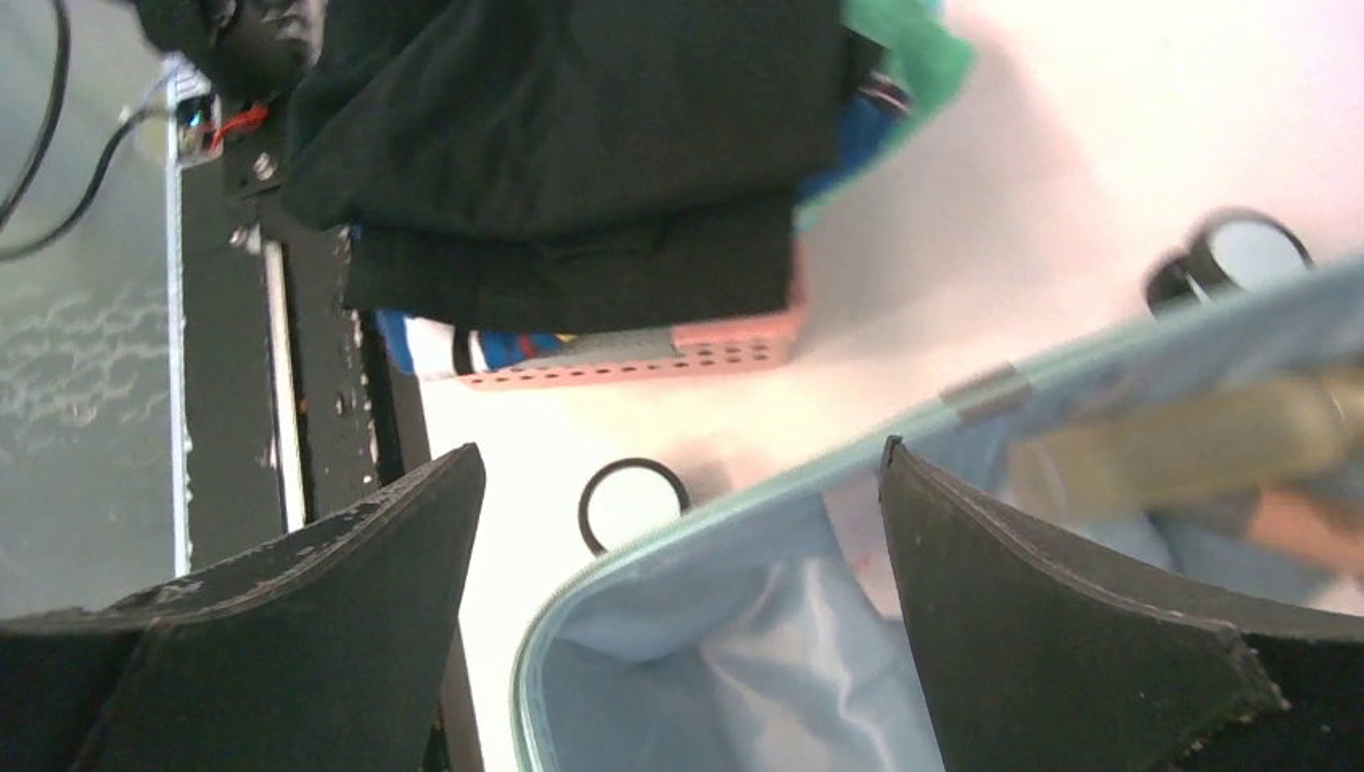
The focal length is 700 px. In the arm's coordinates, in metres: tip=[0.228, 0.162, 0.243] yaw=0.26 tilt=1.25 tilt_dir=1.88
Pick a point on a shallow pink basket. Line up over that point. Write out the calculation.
Shallow pink basket: pixel (740, 344)
Going straight down, the gripper lands at: (734, 549)
Offset right in the picture ≈ 0.004 m
Offset up in the picture ≈ 0.100 m
Picture right, in the arm's axes = (cos(yaw), sin(yaw)) = (cos(0.26), sin(0.26)) = (0.966, 0.257)
Picture up, in the arm's axes = (-sin(yaw), cos(yaw)) = (-0.257, 0.966)
Move = offset right × picture right + offset up × picture up = 0.004 × (0.966, 0.257) + 0.100 × (-0.257, 0.966) = (-0.022, 0.098) m
New position = tip + move = (0.228, 0.162) + (-0.022, 0.098) = (0.206, 0.260) m
Length of the move = √((-0.022)² + 0.098²) = 0.100 m
Already lined up (within 0.02 m)? 0.100 ≥ 0.02, so no
